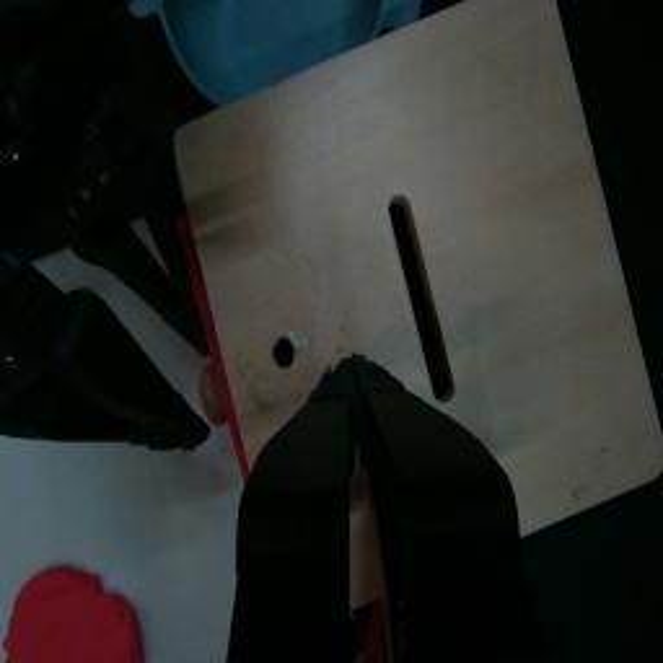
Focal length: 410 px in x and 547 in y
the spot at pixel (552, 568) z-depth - 26 centimeters.
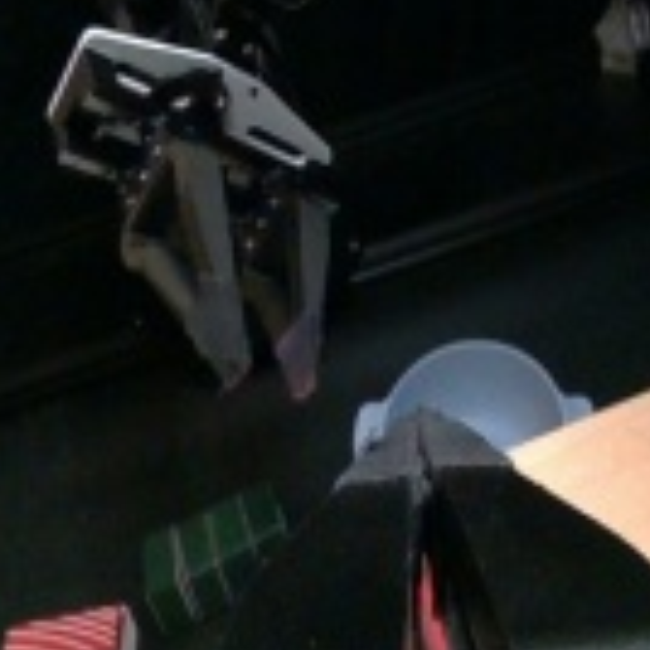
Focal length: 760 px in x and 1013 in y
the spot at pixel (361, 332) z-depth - 64 centimeters.
